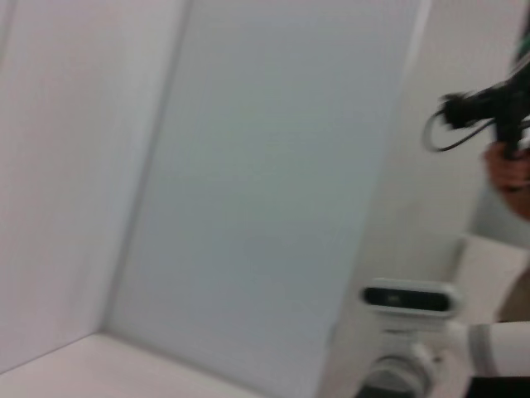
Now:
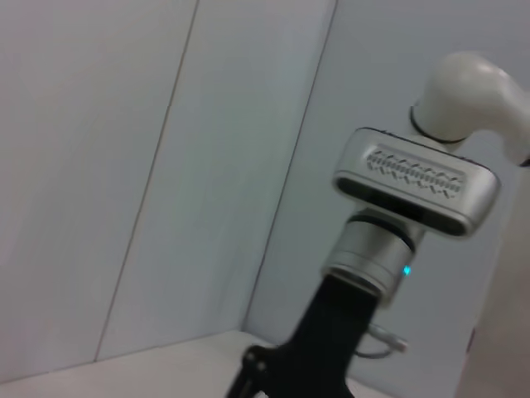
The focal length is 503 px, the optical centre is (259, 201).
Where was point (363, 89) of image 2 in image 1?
[231, 80]
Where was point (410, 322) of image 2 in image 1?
[273, 320]
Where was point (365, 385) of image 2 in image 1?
[229, 384]
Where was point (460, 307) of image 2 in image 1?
[321, 305]
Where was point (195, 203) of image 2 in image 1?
[35, 217]
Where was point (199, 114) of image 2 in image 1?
[34, 118]
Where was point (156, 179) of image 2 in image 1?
out of view
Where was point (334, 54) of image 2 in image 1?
[200, 36]
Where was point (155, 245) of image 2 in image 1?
out of view
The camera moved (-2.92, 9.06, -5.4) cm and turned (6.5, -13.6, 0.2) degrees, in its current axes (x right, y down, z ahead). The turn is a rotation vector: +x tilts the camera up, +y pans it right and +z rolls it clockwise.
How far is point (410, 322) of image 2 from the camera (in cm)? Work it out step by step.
Match in image 1: (273, 320)
Lens distortion: small
Corrected for the turn = (273, 320) rotated by (-6.5, 13.6, -0.2) degrees = (399, 388)
Disparity in y = 388 - 322 = 66 px
Pixels from centre = 388 - 201 = 187 px
Depth = (focal length * move down - pixels from centre * move ahead) / disparity = (503 * 9.06 - 187 * (-5.4)) / 66 = (4557.18 - (-1009.8)) / 66 = 5566.98 / 66 = 84.3 cm
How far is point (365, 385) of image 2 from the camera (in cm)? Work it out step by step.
Match in image 1: (229, 384)
Lens distortion: small
Corrected for the turn = (229, 384) rotated by (-6.5, 13.6, -0.2) degrees = (352, 455)
Disparity in y = 455 - 385 = 70 px
Pixels from centre = 455 - 201 = 254 px
Depth = (focal length * move down - pixels from centre * move ahead) / disparity = (503 * 9.06 - 254 * (-5.4)) / 70 = (4557.18 - (-1371.6)) / 70 = 5928.78 / 70 = 84.7 cm
